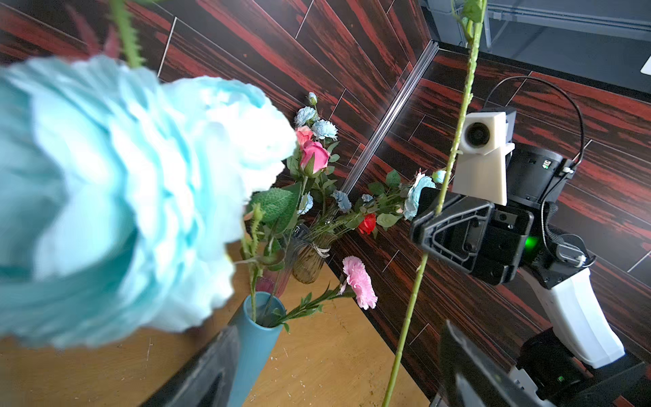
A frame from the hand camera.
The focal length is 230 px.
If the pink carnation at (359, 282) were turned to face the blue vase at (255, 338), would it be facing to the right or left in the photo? Left.
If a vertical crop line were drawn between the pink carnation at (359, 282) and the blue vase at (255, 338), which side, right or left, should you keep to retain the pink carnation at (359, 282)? Right.
